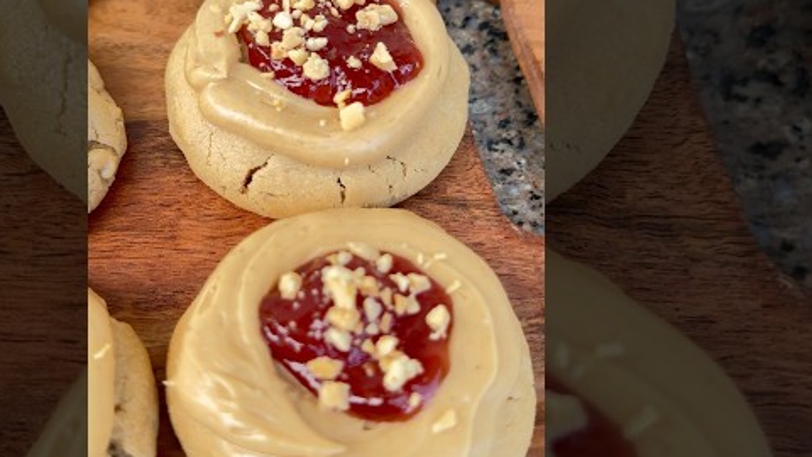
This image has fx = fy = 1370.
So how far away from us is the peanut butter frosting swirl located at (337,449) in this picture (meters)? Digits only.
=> 0.305
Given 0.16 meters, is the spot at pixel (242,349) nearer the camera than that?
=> No
